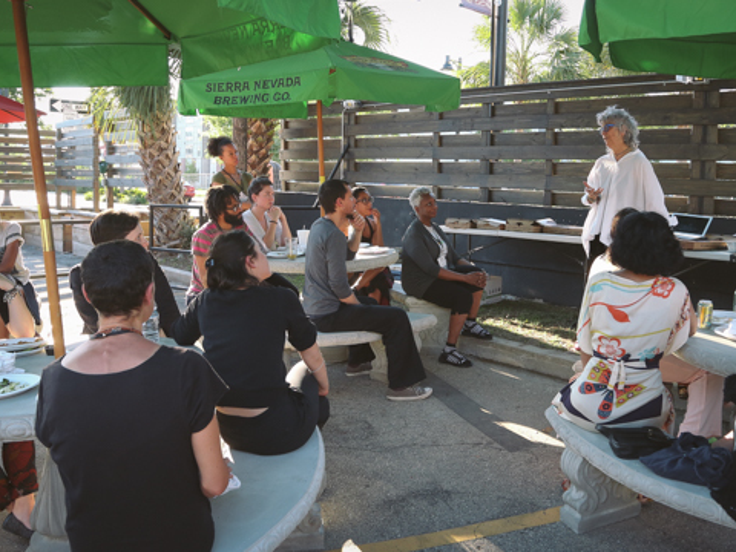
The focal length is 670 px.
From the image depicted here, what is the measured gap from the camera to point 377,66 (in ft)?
18.2

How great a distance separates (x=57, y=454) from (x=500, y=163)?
735 cm

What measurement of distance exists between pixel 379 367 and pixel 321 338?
78 centimetres

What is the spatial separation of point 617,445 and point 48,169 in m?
17.6

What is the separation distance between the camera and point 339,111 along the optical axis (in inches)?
425

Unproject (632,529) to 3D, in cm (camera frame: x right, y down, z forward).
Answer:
(123, 118, 307)

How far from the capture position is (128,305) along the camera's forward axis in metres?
2.02

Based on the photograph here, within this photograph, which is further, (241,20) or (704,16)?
(241,20)

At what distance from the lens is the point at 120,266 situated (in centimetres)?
200

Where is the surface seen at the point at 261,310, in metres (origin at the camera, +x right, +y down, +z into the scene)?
(-0.45, 0.15, 2.89)

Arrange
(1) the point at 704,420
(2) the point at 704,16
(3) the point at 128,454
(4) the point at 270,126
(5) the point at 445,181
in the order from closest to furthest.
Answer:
(3) the point at 128,454 → (2) the point at 704,16 → (1) the point at 704,420 → (5) the point at 445,181 → (4) the point at 270,126

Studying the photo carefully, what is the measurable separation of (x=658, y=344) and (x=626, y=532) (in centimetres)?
91

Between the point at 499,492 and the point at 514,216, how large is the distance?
5.28m

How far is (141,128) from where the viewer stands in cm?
1226

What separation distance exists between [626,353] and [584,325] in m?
0.22

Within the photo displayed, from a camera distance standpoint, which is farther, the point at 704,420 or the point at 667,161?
the point at 667,161

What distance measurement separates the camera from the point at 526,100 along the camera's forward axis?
8.23 metres

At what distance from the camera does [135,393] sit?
73.9 inches

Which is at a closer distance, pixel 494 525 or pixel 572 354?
pixel 494 525

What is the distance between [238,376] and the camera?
2.87m

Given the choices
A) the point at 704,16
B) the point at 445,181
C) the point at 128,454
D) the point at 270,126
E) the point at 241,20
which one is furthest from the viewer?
the point at 270,126

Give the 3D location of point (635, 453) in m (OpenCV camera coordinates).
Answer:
(1.09, 0.72, 2.68)

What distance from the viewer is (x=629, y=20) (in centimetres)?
306
